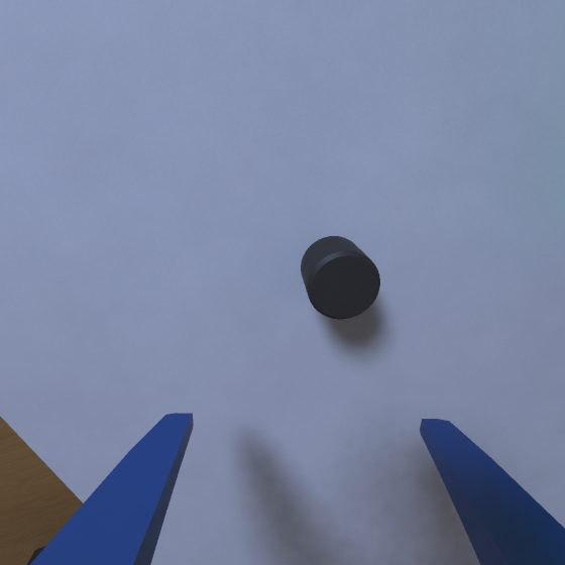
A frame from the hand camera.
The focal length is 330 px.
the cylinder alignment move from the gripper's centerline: Right 1.0 cm; up 4.4 cm.
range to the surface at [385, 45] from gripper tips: 11.8 cm.
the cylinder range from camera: 10.1 cm.
